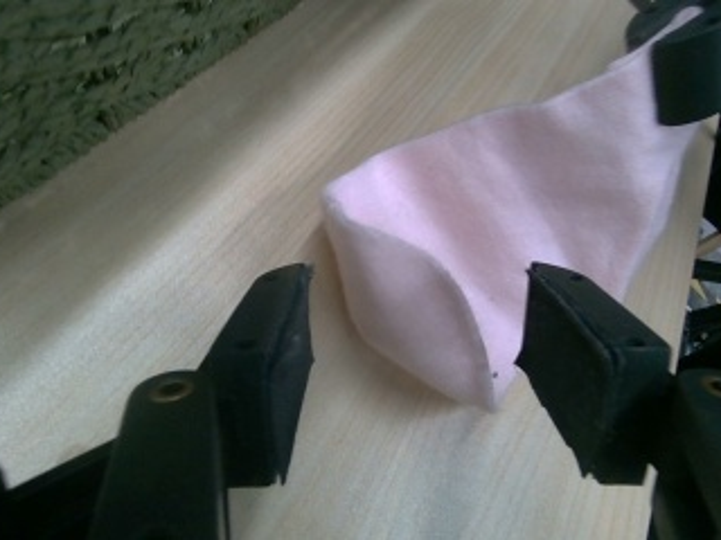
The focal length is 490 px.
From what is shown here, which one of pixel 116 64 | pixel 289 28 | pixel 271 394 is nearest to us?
pixel 271 394

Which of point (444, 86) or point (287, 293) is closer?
point (287, 293)

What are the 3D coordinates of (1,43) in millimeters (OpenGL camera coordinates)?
(-57, 36, -78)

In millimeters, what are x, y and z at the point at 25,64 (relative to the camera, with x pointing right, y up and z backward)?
(-58, 36, -85)

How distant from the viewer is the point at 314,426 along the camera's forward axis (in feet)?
0.397

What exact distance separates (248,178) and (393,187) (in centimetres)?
4.1

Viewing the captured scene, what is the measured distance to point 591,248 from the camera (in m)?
0.133

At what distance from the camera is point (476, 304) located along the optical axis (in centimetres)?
13.9

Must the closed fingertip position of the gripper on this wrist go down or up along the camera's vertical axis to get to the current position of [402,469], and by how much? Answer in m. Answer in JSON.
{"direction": "down", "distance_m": 0.045}

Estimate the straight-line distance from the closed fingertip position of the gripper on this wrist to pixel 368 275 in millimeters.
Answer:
17

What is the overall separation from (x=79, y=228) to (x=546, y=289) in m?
0.102

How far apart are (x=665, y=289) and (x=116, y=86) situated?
0.703 ft

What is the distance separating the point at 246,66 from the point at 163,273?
0.072 metres

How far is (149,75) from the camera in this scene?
119mm

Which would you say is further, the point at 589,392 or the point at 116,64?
the point at 116,64

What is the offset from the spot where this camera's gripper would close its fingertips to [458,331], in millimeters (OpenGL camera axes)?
(8, -5, 11)

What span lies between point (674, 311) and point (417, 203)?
141 millimetres

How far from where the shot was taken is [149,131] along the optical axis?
129 mm

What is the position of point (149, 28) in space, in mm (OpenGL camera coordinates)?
(-46, 53, -107)

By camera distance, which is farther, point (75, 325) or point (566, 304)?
point (75, 325)

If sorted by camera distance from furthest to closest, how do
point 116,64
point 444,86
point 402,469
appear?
point 444,86 → point 402,469 → point 116,64

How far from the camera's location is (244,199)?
134mm

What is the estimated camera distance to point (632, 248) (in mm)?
130

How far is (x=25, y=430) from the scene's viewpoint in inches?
3.80

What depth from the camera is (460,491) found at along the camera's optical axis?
13.2 centimetres

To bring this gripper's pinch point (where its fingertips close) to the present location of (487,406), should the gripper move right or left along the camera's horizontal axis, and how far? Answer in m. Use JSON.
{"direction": "right", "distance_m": 0.019}

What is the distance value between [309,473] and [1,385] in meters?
0.067
